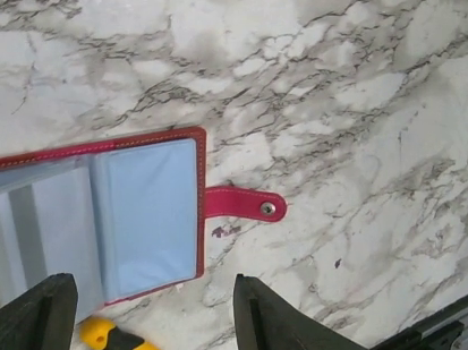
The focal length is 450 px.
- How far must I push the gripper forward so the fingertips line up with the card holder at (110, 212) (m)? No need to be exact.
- 0.08 meters ahead.
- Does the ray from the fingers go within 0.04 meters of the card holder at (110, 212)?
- No
